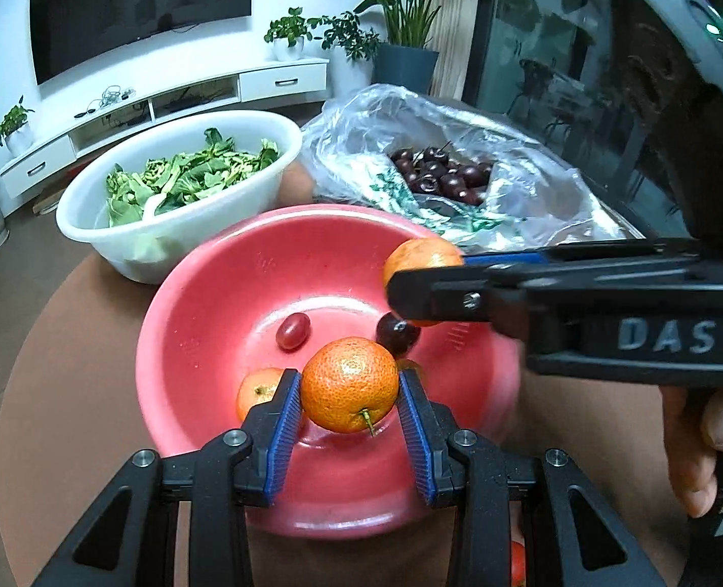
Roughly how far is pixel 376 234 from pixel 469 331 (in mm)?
97

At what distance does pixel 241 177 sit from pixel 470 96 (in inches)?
110.62

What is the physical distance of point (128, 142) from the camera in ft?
0.907

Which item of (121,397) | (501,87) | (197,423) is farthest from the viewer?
(501,87)

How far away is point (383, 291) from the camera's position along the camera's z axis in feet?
0.790

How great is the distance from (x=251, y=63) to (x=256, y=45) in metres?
0.128

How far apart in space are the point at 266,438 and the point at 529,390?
0.225 metres

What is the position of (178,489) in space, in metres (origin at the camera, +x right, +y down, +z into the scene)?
(-0.047, 0.051, 0.059)

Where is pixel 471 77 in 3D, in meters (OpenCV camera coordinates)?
(0.968, -1.876, 2.126)

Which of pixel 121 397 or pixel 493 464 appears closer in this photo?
pixel 493 464

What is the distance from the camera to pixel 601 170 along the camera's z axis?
5.579 ft

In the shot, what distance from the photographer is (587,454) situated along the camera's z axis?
7.27 inches

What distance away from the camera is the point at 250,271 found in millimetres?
219

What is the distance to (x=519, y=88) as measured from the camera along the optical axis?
214.5 cm

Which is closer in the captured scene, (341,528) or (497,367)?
(341,528)

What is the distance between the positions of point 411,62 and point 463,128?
2.020 meters

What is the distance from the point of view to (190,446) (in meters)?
0.115

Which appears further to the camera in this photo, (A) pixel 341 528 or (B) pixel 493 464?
(A) pixel 341 528

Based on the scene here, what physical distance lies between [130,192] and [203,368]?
23.5cm

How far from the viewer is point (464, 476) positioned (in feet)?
0.220

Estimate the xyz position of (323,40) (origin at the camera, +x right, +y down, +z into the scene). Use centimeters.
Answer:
(-22.9, -168.9, 156.6)

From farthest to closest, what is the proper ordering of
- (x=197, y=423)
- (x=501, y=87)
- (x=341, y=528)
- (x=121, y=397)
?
(x=501, y=87)
(x=121, y=397)
(x=197, y=423)
(x=341, y=528)

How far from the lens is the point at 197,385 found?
0.163 meters
